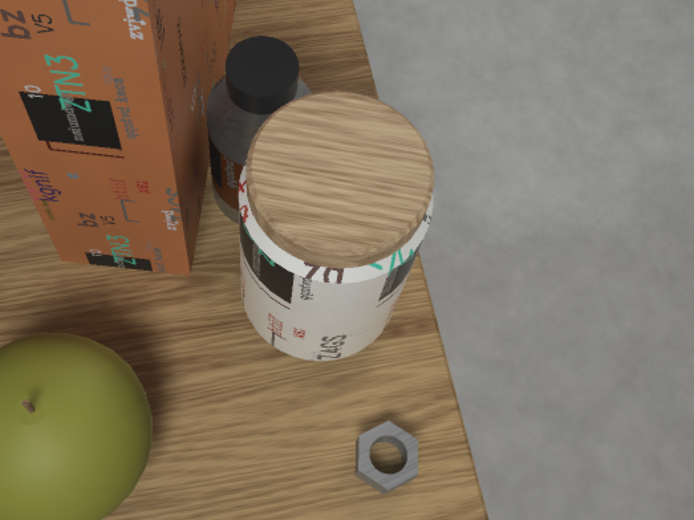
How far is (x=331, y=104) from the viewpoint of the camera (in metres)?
0.329

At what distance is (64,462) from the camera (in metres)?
0.317

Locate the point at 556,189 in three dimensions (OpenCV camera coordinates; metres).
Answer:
(0.357, -0.122, 1.537)

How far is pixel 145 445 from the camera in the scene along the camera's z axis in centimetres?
34.7

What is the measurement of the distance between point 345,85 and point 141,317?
168 millimetres

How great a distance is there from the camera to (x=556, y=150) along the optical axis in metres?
1.568

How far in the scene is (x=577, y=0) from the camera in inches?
67.33

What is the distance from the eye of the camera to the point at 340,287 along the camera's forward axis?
1.067ft

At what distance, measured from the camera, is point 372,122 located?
327mm

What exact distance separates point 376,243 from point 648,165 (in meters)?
1.375

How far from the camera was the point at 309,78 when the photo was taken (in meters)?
0.477

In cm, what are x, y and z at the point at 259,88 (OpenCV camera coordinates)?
(-3.5, -6.9, 35.0)

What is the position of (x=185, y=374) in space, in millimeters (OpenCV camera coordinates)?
(-74, 53, 405)

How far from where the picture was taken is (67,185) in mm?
347
